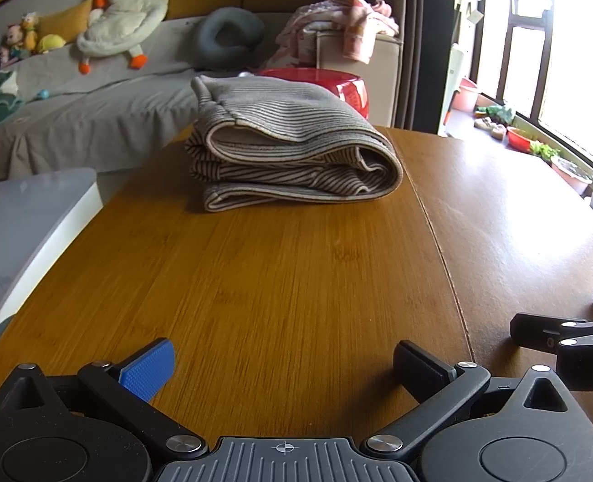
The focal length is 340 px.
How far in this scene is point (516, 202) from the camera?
0.299 m

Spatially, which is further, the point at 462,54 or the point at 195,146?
the point at 462,54

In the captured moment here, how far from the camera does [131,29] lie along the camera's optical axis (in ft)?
3.985

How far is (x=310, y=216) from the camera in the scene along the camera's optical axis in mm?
252

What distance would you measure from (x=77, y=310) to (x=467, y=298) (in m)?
0.233

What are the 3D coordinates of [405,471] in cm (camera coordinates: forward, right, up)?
(5.0, 2.1, -4.2)

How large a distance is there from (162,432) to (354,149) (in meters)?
0.222

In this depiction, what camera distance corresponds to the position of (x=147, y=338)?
0.156 meters

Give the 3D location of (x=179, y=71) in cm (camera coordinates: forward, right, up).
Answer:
(133.8, -51.5, 77.4)

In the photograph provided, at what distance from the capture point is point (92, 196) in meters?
0.575

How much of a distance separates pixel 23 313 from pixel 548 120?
3331mm

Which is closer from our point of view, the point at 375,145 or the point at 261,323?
the point at 261,323

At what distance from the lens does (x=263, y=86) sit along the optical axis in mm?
296

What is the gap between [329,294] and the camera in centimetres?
18.7

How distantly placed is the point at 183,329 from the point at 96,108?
1138mm

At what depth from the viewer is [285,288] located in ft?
0.624

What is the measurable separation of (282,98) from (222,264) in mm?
156

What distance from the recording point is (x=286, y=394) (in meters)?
0.136

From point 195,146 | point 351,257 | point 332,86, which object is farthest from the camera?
point 332,86

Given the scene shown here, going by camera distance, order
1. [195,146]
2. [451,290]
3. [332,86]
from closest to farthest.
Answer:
[451,290]
[195,146]
[332,86]

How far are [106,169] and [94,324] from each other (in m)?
1.041

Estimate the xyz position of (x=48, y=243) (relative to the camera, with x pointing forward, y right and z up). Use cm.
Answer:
(44.3, -39.6, 0.3)
